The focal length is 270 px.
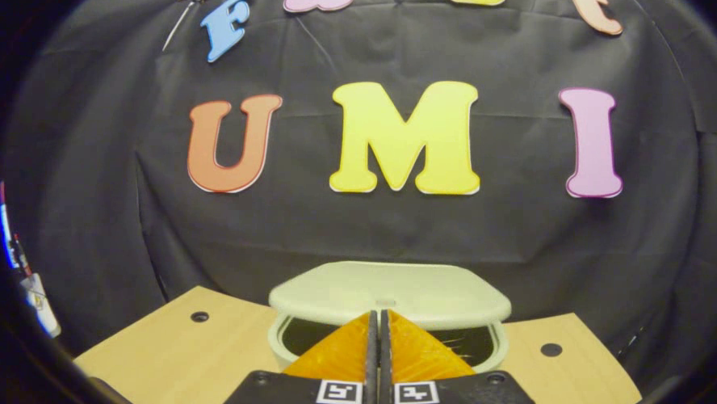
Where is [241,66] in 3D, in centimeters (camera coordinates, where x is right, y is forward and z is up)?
(-37.2, 62.2, 46.0)

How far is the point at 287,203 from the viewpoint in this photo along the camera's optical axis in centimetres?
62.9

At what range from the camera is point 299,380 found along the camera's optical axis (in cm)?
6.8

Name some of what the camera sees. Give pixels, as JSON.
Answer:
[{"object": "raised lid", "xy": [389, 292]}]

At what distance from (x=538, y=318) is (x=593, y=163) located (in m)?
0.49

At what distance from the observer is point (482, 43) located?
47.3cm

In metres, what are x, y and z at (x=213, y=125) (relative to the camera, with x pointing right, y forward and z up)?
(-0.431, 0.636, 0.248)

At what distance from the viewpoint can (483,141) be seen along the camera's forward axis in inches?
20.28

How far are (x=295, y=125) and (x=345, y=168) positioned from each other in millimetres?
185

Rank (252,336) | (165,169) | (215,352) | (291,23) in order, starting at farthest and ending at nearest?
(165,169)
(291,23)
(252,336)
(215,352)

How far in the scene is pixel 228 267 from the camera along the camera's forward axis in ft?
2.23

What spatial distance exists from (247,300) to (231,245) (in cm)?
20.7

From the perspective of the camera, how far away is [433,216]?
57.2 centimetres

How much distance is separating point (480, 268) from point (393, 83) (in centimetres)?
54.5

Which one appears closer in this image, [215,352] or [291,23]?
[215,352]

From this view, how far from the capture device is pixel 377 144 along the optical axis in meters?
0.58

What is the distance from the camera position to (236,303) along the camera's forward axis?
0.65 m

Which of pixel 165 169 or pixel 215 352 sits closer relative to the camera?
pixel 215 352
